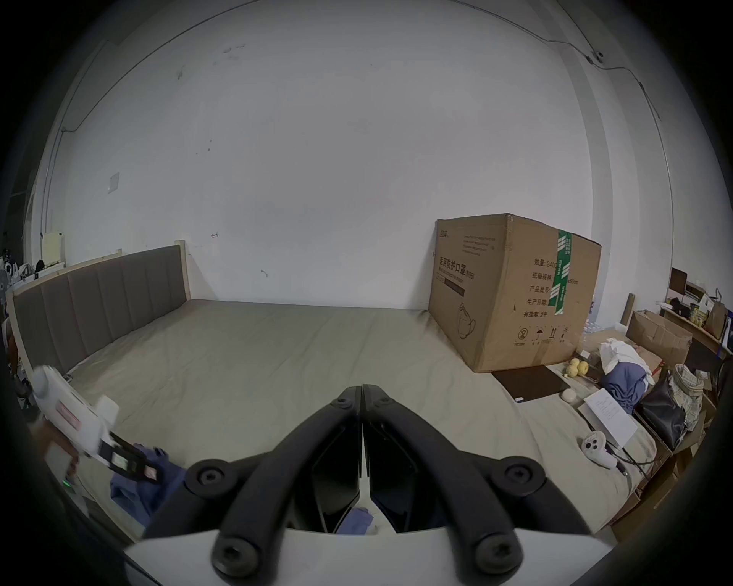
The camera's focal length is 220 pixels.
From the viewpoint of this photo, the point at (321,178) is 98.9 centimeters away.
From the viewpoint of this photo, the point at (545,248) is 49.9 centimeters away.
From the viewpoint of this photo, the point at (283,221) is 104.3 centimeters away.
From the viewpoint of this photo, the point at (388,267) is 113.1 centimeters away.
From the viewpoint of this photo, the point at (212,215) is 100.4 centimeters away.
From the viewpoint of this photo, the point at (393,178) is 100.1 centimeters away.
